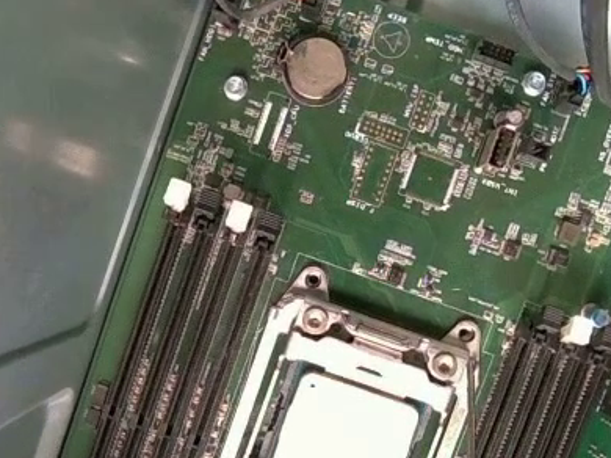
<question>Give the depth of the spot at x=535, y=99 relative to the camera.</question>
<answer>Approximately 21.1 centimetres.</answer>
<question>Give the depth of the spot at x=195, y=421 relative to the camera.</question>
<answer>Approximately 21.0 centimetres.</answer>
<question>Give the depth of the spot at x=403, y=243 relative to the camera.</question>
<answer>Approximately 21.2 centimetres.</answer>
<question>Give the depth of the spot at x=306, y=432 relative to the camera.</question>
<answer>Approximately 20.3 centimetres.</answer>
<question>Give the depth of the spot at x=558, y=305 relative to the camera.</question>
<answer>Approximately 21.0 centimetres.</answer>
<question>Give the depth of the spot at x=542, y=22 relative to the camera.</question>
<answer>Approximately 22.5 centimetres.</answer>
